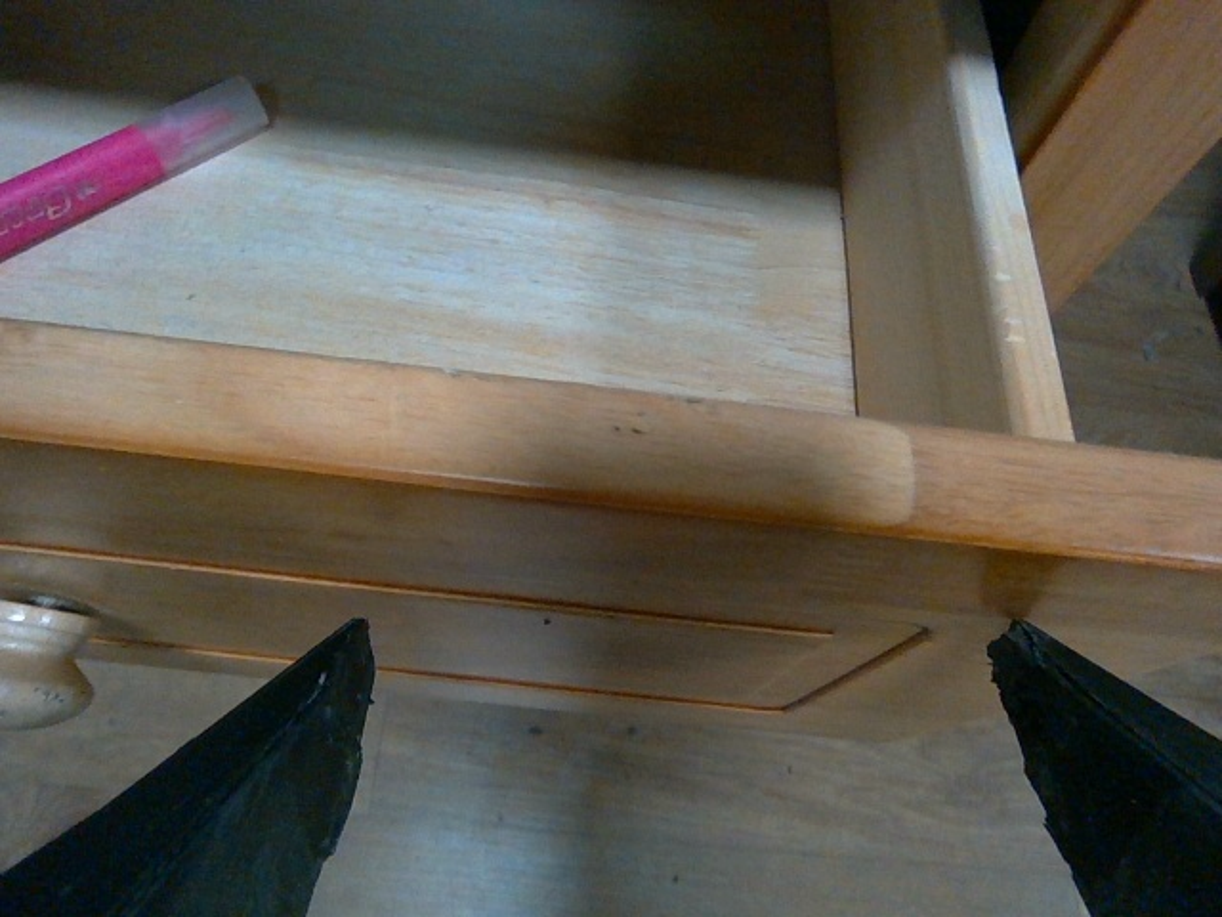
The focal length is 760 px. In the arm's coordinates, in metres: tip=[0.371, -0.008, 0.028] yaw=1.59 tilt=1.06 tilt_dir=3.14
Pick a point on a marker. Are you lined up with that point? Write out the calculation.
Marker: at (115, 172)
Spot straight below the gripper: (671, 638)
Error right in the image ≈ -0.151 m
Error up in the image ≈ 0.152 m
Image right, in the arm's axes = (cos(yaw), sin(yaw)) = (cos(1.59), sin(1.59)) = (-0.019, 1.000)
Image up, in the arm's axes = (-sin(yaw), cos(yaw)) = (-1.000, -0.019)
Move = error right × image right + error up × image up = -0.151 × (-0.019, 1.000) + 0.152 × (-1.000, -0.019) = (-0.149, -0.154) m
Target = tip + move = (0.371, -0.008) + (-0.149, -0.154) = (0.222, -0.162) m
Distance to move = √((-0.149)² + (-0.154)²) = 0.214 m
Lined up (within 0.02 m)? 0.214 ≥ 0.02, so no
